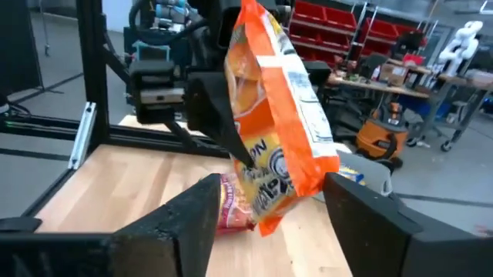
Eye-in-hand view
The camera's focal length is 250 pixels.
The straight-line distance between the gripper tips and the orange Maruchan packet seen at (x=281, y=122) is 36 millimetres.
